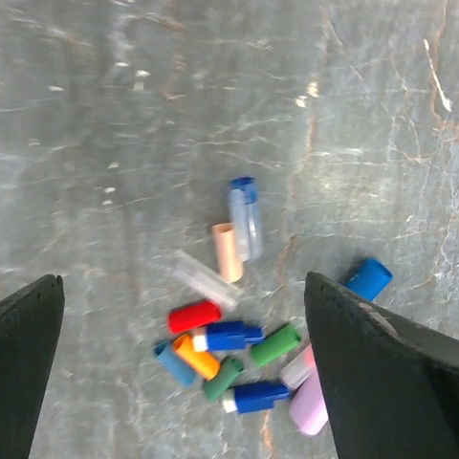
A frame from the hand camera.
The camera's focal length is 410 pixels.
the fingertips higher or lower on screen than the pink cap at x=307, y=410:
higher
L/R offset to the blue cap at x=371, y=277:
10 cm right
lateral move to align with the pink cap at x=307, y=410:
7 cm right
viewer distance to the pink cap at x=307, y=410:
25 cm
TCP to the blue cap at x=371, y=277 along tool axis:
4 cm
